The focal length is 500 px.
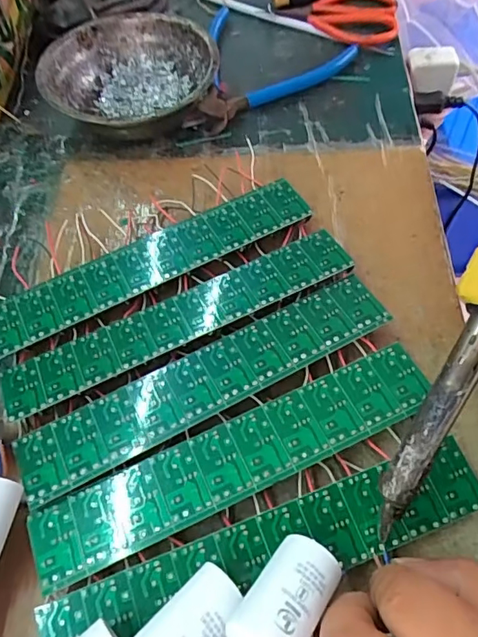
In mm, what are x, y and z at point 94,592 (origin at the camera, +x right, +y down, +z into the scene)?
(-63, 120, 215)

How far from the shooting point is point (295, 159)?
1.190ft

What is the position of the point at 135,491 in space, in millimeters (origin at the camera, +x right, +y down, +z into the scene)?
(-49, 82, 235)

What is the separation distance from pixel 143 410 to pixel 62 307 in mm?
83

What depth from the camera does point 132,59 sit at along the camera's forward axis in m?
0.414

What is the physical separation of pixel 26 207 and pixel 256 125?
0.179m

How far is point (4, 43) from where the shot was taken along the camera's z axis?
393 mm

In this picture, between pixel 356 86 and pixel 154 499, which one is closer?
pixel 154 499

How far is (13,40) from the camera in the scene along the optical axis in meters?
0.404

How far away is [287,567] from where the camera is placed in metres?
0.186

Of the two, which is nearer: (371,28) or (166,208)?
(166,208)

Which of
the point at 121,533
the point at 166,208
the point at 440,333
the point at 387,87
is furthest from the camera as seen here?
the point at 387,87

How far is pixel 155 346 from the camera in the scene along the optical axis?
26.9cm

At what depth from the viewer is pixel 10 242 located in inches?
13.55

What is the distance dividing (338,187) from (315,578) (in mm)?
250

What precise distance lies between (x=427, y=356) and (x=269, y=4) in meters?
0.342

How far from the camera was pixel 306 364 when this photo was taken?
0.260m

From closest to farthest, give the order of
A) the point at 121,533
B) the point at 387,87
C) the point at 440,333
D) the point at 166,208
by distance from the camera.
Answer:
the point at 121,533
the point at 440,333
the point at 166,208
the point at 387,87

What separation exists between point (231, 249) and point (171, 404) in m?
0.104

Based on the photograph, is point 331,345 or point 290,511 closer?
point 290,511

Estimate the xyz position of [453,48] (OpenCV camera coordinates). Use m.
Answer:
(0.213, -0.267, 0.500)

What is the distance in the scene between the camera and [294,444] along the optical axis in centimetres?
24.1

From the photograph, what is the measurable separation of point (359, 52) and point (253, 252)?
0.716ft
